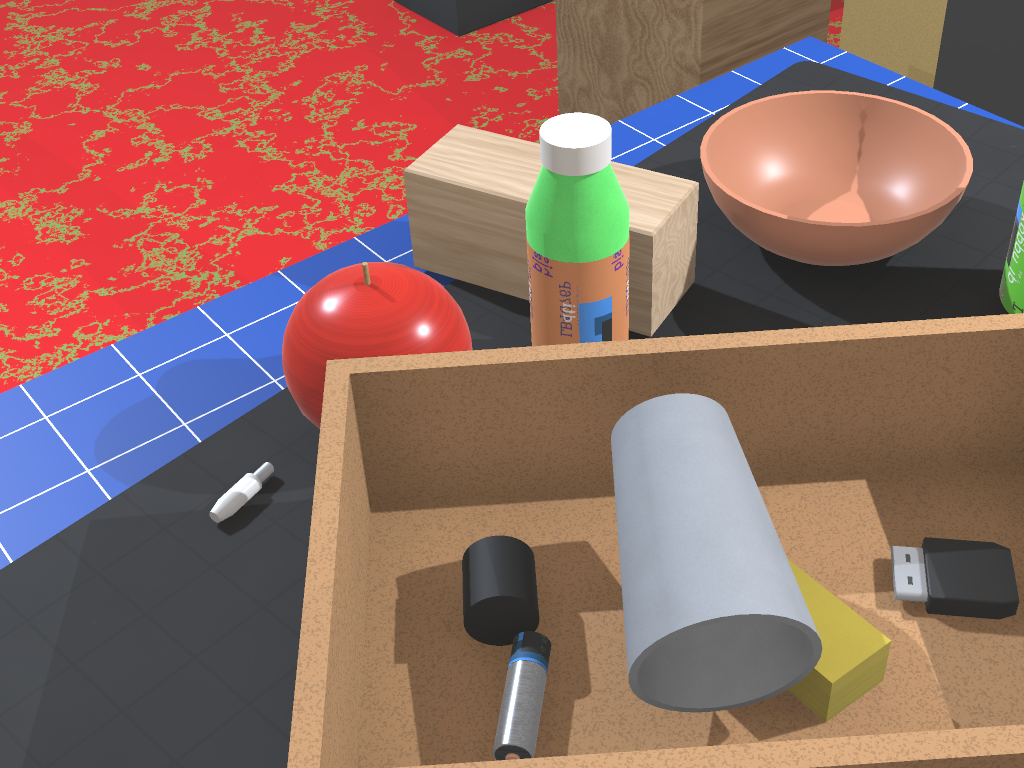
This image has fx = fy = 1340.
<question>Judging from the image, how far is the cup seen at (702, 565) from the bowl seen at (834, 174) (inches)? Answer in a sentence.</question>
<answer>It's about 14.6in.</answer>
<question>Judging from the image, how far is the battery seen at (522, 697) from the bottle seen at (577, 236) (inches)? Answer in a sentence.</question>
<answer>It's about 7.8in.</answer>
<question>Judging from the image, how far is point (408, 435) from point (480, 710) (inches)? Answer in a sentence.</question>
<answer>It's about 4.7in.</answer>
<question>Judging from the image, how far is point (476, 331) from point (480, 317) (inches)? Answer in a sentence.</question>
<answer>It's about 0.5in.</answer>
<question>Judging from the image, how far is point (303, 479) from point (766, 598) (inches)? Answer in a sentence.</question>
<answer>It's about 9.3in.</answer>
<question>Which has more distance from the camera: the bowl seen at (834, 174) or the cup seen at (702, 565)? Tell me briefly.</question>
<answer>The bowl, by depth.</answer>
